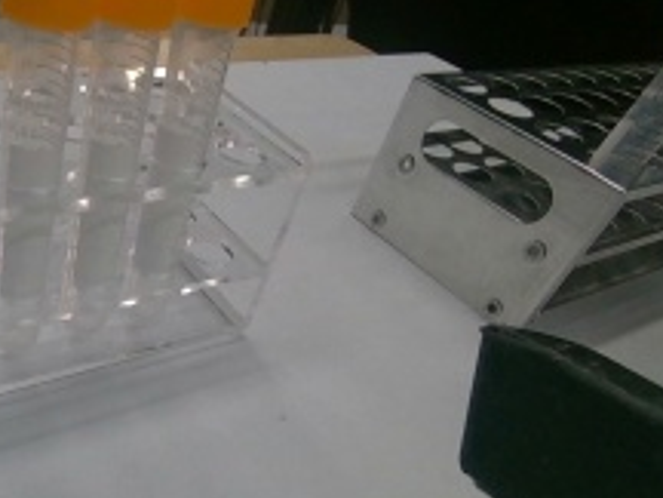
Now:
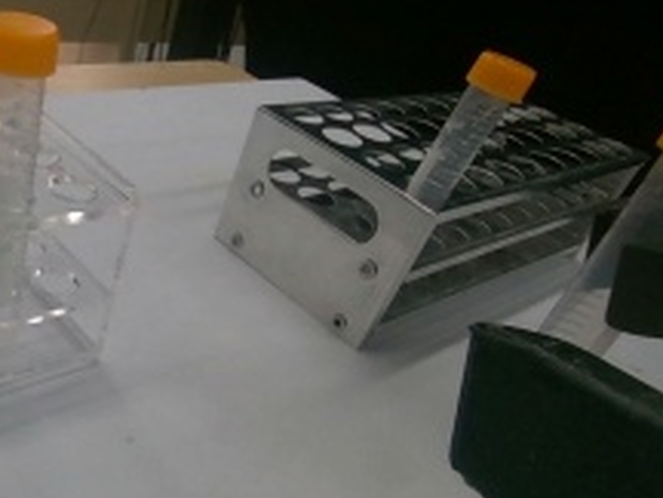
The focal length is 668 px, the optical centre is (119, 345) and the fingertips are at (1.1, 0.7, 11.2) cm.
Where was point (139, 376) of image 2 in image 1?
[286, 354]
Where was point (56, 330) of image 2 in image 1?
[201, 302]
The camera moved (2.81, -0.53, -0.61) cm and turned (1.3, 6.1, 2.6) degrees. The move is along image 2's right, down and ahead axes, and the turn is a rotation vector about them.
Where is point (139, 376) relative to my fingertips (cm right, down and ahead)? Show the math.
Match in image 1: (286, 354)
Lens distortion: small
Without the rotation = (286, 354) rotated by (-1.3, -6.1, -2.6) degrees = (213, 363)
Shift in x = 213 - 139 = 74 px
Pixels from centre = 213 - 119 = 94 px
Depth = (focal length * move right - pixels from centre * move ahead) / shift = (668 * 2.81 - 94 * (-0.61)) / 74 = (1877.08 - (-57.34)) / 74 = 1934.42 / 74 = 26.1 cm
Right of the camera = (x - centre x) * depth / focal length = (139 - 119) * 26.1 / 668 = 0.8 cm
Down from the camera = (y - centre y) * depth / focal length = (376 - 345) * 26.1 / 668 = 1.2 cm
Offset = (right, down, depth) - fingertips = (0.8, 1.2, 26.1) - (1.1, 0.7, 11.2) = (-0.3, 0.5, 14.9) cm
Between the fingers? no
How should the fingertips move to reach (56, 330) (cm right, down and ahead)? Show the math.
Match in image 1: (201, 302)
Lens distortion: small
Without the rotation = (201, 302) rotated by (-1.3, -6.1, -2.6) degrees = (128, 315)
Shift in x = 128 - 56 = 72 px
Pixels from centre = 128 - 119 = 9 px
Depth = (focal length * move right - pixels from centre * move ahead) / shift = (668 * 2.81 - 9 * (-0.61)) / 72 = (1877.08 - (-5.49)) / 72 = 1882.57 / 72 = 26.1 cm
Right of the camera = (x - centre x) * depth / focal length = (56 - 119) * 26.1 / 668 = -2.5 cm
Down from the camera = (y - centre y) * depth / focal length = (330 - 345) * 26.1 / 668 = -0.6 cm
Offset = (right, down, depth) - fingertips = (-2.5, -0.6, 26.1) - (1.1, 0.7, 11.2) = (-3.6, -1.3, 14.9) cm
Between the fingers? no
